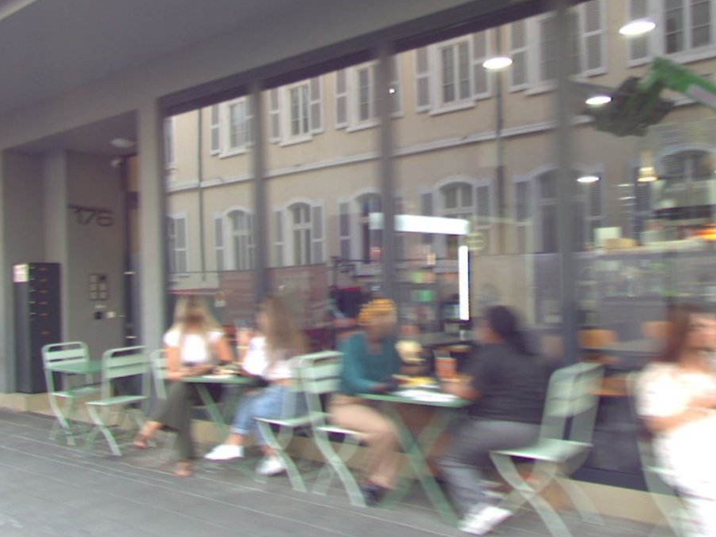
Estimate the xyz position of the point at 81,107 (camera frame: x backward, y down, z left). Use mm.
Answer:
(-8382, -1643, 2889)

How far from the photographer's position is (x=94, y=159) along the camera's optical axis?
10059mm

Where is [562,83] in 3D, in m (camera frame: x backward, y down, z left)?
(-4.59, -1.05, -1.20)

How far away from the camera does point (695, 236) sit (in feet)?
26.4

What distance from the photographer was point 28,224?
392 inches

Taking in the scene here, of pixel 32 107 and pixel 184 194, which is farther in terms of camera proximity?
pixel 32 107

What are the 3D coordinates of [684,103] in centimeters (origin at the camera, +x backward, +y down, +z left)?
(-1554, -318, -652)

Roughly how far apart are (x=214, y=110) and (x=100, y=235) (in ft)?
9.82

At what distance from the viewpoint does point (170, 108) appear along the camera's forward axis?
7407 millimetres

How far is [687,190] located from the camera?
1576cm

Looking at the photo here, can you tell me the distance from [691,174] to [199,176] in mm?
11553

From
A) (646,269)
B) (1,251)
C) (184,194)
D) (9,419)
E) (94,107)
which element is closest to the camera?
(184,194)

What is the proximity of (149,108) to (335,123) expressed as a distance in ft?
9.98

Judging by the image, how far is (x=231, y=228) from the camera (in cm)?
802

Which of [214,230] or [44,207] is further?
[44,207]

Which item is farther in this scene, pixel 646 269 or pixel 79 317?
pixel 646 269

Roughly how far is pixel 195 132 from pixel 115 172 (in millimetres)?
2915

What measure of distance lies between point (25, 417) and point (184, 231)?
3.26m

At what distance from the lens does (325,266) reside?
385 inches

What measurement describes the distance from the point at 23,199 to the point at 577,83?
7.64 metres

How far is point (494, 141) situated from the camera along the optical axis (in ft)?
36.3

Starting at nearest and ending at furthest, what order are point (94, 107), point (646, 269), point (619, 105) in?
1. point (94, 107)
2. point (646, 269)
3. point (619, 105)

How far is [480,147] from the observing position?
11.3 metres
